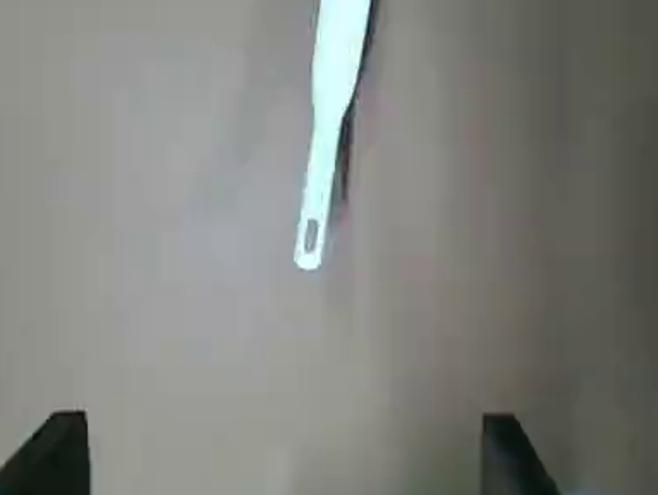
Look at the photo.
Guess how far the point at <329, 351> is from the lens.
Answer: 675 millimetres
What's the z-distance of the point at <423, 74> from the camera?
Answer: 583 millimetres
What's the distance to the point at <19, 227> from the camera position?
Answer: 643 millimetres
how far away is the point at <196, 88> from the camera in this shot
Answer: 594 millimetres
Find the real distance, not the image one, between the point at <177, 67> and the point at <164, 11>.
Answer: 50 millimetres
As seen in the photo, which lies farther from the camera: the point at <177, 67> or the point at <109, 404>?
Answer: The point at <109, 404>
